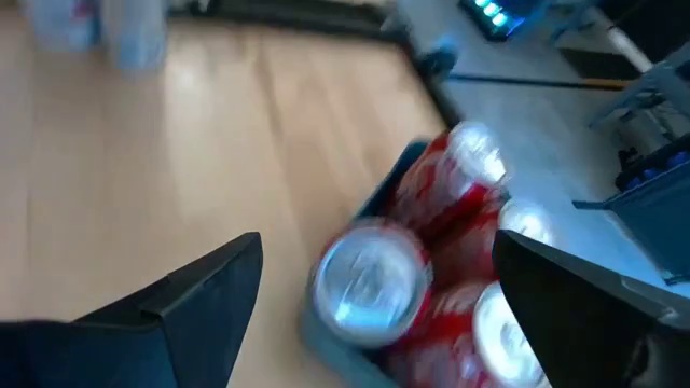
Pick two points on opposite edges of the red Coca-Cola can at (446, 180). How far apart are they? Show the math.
Physical size: about 5.6 cm
Opposite edges: (422, 155), (476, 211)
Size in the image = sqrt((476 - 422)^2 + (211 - 155)^2) = 78 px
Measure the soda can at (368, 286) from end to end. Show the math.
Physical size: about 7.0 cm
Opposite edges: (334, 333), (409, 232)
Size in the image = sqrt((409 - 334)^2 + (333 - 232)^2) = 126 px
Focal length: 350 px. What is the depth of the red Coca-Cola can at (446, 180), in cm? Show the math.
Depth = focal length * physical size / size in the image = 350 * 5.6 / 78 = 25.1 cm
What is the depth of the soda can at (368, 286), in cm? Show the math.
Depth = focal length * physical size / size in the image = 350 * 7.0 / 126 = 19.4 cm
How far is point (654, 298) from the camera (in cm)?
6.9
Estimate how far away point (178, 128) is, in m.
0.32
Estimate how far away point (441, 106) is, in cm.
47.9
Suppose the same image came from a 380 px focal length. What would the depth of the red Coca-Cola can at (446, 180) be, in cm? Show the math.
Depth = focal length * physical size / size in the image = 380 * 5.6 / 78 = 27.3 cm
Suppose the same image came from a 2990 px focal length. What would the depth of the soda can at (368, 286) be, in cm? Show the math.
Depth = focal length * physical size / size in the image = 2990 * 7.0 / 126 = 166.1 cm
